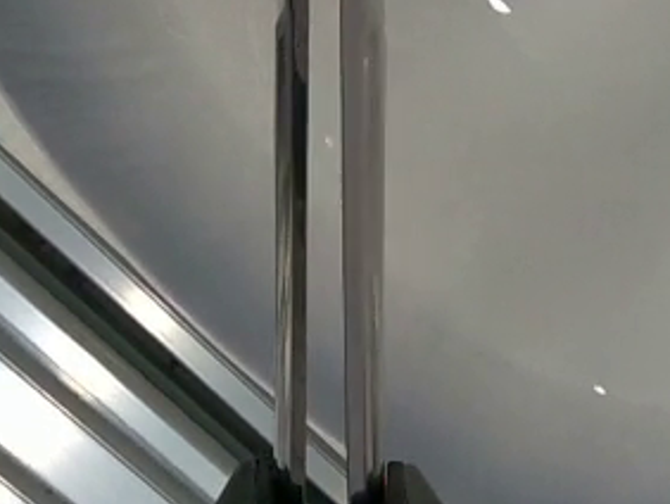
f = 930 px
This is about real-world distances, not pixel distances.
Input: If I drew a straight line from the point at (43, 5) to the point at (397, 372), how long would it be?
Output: 12.0 cm
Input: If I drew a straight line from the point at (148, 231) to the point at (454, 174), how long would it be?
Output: 7.7 cm
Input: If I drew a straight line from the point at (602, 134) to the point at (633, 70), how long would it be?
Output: 1.7 cm
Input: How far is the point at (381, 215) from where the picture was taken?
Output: 23.3 cm
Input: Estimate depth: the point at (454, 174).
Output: 23.6 cm
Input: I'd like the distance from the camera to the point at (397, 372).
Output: 24.1 cm
